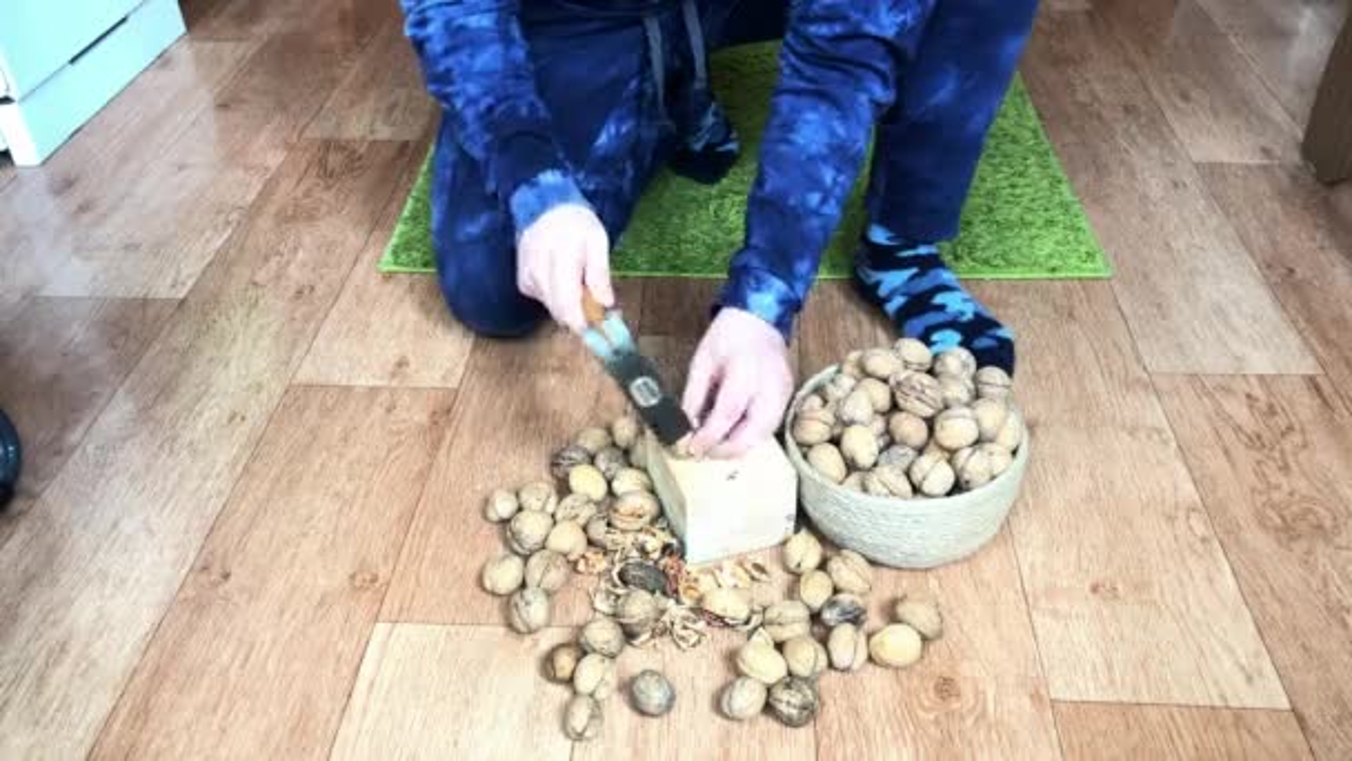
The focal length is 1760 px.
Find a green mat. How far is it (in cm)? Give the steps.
Location: (708, 216)
Endpoints: (401, 216), (1075, 203)
Span in the image = sqrt((1075 - 401)^2 + (216 - 203)^2) = 674 px
True span ≈ 79.0 cm
Distance from the camera = focal length * true span / span in the image = 1760 * 79.0 / 674 = 206.3 cm
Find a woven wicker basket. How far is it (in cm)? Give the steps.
Location: (903, 515)
Endpoints: (799, 490), (999, 528)
Span in the image = sqrt((999 - 799)^2 + (528 - 490)^2) = 204 px
True span ≈ 17.7 cm
Distance from the camera = focal length * true span / span in the image = 1760 * 17.7 / 204 = 152.7 cm
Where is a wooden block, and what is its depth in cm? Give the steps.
Location: (726, 499)
Endpoints: (657, 490), (797, 508)
Span in the image = sqrt((797 - 657)^2 + (508 - 490)^2) = 141 px
True span ≈ 12.3 cm
Distance from the camera = focal length * true span / span in the image = 1760 * 12.3 / 141 = 153.5 cm
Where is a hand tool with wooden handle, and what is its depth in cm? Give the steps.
Location: (632, 372)
Endpoints: (583, 292), (679, 439)
Span in the image = sqrt((679 - 583)^2 + (439 - 292)^2) = 176 px
True span ≈ 14.7 cm
Distance from the camera = focal length * true span / span in the image = 1760 * 14.7 / 176 = 147.0 cm
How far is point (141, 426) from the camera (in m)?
1.783
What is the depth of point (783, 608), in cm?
151.9
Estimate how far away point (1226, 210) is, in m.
2.103
